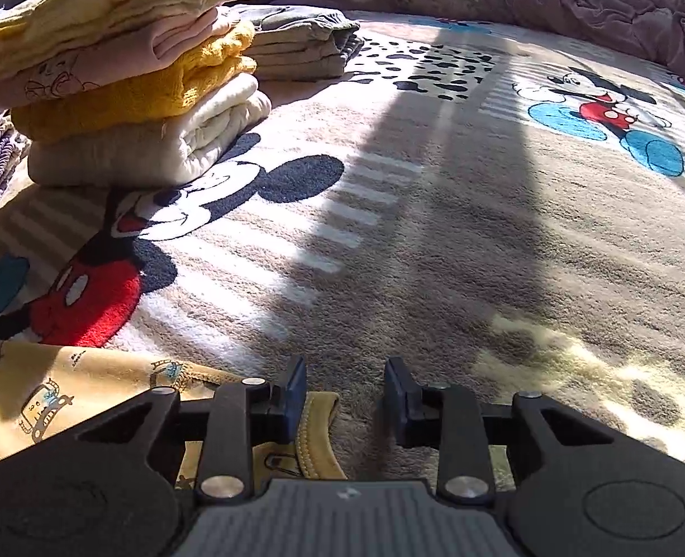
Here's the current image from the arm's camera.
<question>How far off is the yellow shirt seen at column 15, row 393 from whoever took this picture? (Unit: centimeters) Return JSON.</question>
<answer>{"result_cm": 15.7}</answer>
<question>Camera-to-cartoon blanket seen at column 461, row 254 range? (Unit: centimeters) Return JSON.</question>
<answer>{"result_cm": 22.2}</answer>
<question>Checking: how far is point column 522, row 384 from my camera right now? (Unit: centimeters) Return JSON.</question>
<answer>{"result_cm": 16.3}</answer>
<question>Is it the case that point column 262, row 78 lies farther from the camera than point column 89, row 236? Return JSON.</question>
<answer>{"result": true}</answer>
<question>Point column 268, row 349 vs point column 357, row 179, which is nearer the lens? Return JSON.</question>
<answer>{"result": "point column 268, row 349"}</answer>
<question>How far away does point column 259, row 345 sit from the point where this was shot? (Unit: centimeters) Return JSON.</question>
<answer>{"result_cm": 18.4}</answer>
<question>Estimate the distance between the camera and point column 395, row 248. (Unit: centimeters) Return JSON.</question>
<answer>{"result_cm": 22.7}</answer>
